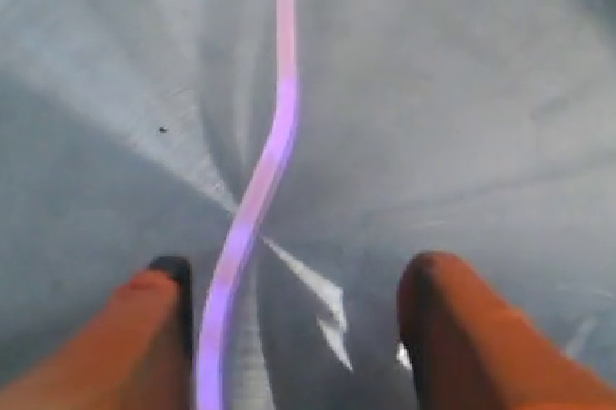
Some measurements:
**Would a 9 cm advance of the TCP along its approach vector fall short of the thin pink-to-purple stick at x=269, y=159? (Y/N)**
N.

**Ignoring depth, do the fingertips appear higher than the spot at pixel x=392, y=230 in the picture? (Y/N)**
N.

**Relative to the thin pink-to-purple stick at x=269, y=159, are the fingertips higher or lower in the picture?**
Lower.

